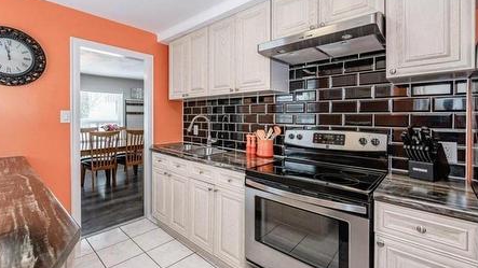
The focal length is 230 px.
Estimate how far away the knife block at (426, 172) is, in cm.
127.5
